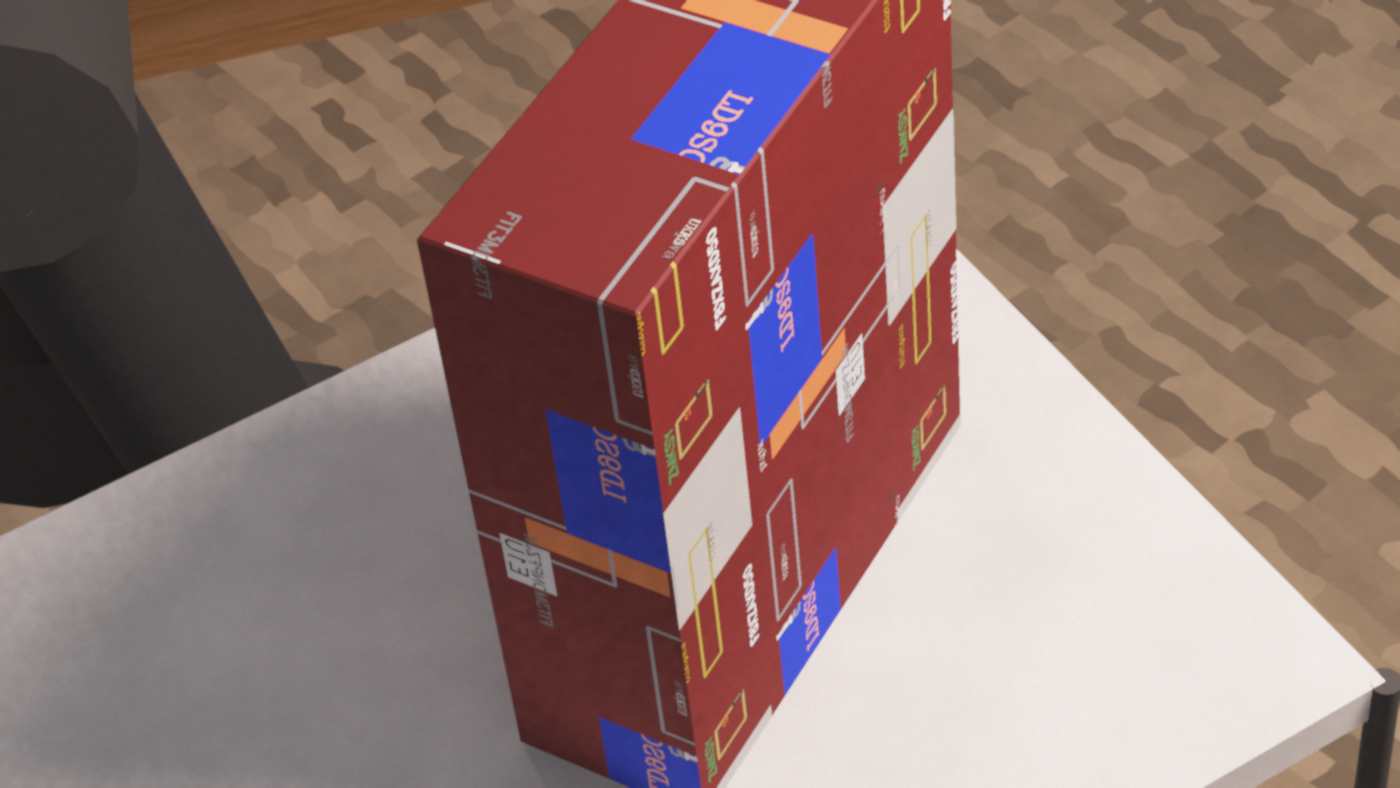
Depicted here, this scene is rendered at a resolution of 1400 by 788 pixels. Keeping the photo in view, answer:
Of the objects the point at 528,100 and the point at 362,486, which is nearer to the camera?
the point at 362,486

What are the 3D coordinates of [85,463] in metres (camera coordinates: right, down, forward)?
(-0.258, 0.029, 1.280)

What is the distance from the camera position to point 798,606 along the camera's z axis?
0.842 metres

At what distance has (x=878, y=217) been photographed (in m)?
0.801

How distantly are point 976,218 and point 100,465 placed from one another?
122.6cm

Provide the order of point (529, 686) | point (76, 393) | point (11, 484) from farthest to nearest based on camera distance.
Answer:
point (11, 484) → point (76, 393) → point (529, 686)

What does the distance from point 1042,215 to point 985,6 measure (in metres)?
0.257

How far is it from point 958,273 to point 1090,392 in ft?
0.214

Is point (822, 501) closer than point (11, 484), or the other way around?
point (822, 501)

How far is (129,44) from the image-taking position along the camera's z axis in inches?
42.19

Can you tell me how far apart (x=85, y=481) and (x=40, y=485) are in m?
0.019

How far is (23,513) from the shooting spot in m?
2.272

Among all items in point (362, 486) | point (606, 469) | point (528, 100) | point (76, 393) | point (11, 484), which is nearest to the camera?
point (606, 469)

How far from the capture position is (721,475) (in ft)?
2.498

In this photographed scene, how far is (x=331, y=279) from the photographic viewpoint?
241.4 cm

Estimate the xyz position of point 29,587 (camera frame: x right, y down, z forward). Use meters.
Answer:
(-0.199, 0.058, 0.907)

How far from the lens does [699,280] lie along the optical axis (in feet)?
2.331

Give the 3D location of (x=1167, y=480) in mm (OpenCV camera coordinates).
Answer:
(138, 26, 900)

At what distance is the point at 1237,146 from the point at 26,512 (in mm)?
987

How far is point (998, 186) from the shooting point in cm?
242.5

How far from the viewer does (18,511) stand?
227.3 centimetres

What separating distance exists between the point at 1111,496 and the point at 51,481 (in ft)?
1.811
